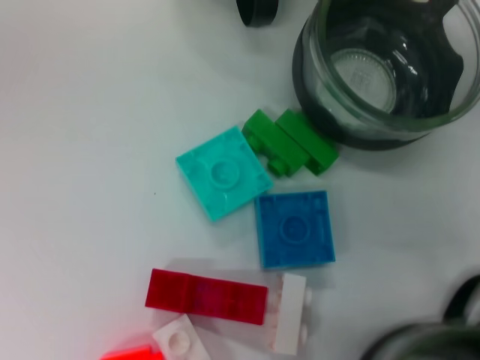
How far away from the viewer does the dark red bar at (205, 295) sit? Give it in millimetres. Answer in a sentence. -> From where the picture was taken, the dark red bar at (205, 295) is about 184 mm away.
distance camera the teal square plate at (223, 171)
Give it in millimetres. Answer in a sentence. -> In camera coordinates, the teal square plate at (223, 171) has a depth of 196 mm.
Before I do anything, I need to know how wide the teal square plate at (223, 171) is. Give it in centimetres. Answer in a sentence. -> For the teal square plate at (223, 171), the width is 3.2 cm.
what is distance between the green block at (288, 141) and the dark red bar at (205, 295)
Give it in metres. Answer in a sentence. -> The dark red bar at (205, 295) lies at a distance from the green block at (288, 141) of about 0.075 m.
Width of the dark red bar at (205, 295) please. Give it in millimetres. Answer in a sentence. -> A grasp on the dark red bar at (205, 295) requires a jaw opening of about 15 mm.
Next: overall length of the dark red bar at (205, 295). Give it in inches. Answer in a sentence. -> The estimated length of the dark red bar at (205, 295) is 1.9 in.
